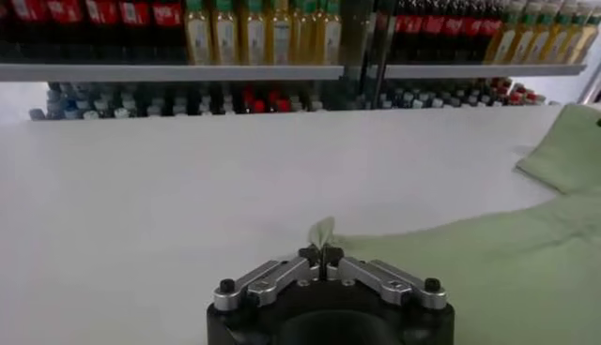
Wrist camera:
Operator: Range to the point at x=571, y=317 in meters? Reply in plain English.
Robot: Roughly 0.219 meters.
Operator: i need the depth for the point at x=401, y=58
(Unit: meters) Reply in plain English.
Robot: Its depth is about 0.976 meters.
Operator: What's the as-the-crow-flies distance from the point at x=112, y=169 to the point at x=79, y=328 in meters? Reply in plain English.
Robot: I'd say 0.171 meters.
Operator: Taking the point at x=74, y=314 as the closer one, how much farther is the point at x=533, y=19 in meters? Reply in plain English.
Robot: Roughly 0.816 meters farther from the camera.
Operator: Tell me how far it is between the point at x=401, y=58 and the point at x=260, y=71. (Unit: meters) Reply in plain English.
Robot: I get 0.455 meters.
Operator: Compute the depth of the point at x=112, y=169 in camera coordinates. (Unit: meters) Reply in plain English.
Robot: 0.311 meters.
Operator: how much farther is the point at x=260, y=71 compared to the point at x=79, y=328
(Unit: meters) Reply in plain English.
Robot: The gap is 0.664 meters.
